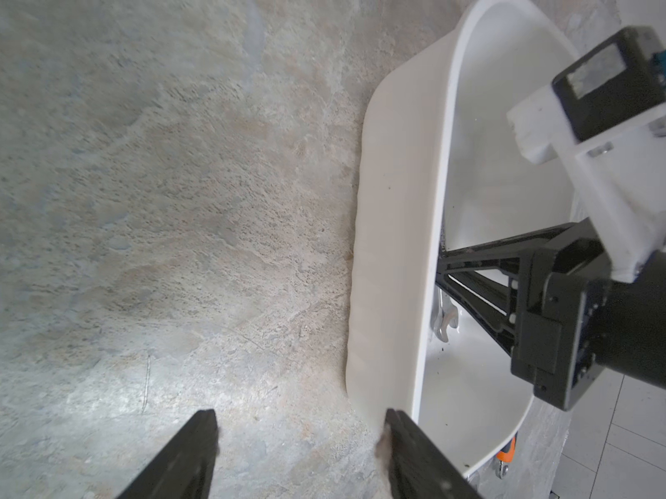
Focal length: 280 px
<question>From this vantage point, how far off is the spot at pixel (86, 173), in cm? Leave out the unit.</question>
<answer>9.6</answer>
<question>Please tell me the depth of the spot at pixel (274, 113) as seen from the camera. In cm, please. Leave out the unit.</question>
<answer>13.9</answer>
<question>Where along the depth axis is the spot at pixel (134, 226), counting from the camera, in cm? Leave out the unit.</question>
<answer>10.7</answer>
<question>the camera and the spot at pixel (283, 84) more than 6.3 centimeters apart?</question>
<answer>Yes</answer>
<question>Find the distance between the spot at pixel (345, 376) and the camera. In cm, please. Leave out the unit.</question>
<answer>18.4</answer>
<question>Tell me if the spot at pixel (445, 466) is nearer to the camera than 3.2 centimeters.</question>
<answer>No</answer>
